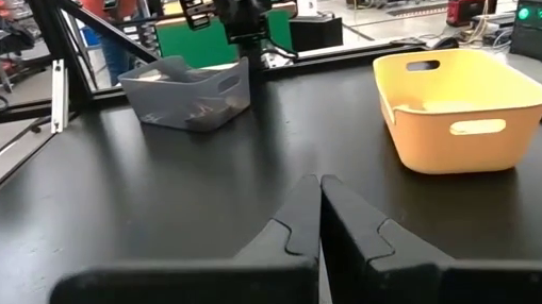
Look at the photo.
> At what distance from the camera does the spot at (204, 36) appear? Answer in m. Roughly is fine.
Around 1.35 m.
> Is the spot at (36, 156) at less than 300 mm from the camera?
nope
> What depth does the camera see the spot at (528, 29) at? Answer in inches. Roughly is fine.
Approximately 98 in.
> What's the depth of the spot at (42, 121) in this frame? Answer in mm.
Close to 697 mm.
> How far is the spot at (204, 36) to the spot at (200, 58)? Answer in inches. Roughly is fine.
4 in
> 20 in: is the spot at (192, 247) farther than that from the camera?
nope
